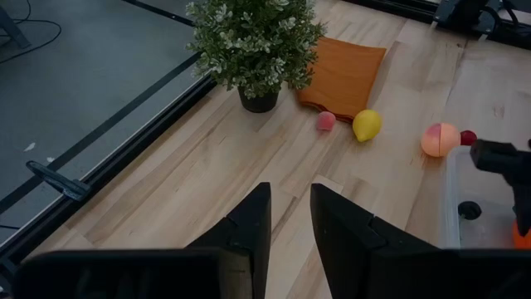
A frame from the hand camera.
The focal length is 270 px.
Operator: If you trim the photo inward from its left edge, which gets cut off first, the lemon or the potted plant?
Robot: the potted plant
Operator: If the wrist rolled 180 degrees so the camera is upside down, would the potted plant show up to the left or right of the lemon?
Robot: right
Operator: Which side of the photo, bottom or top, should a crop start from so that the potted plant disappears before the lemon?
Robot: top
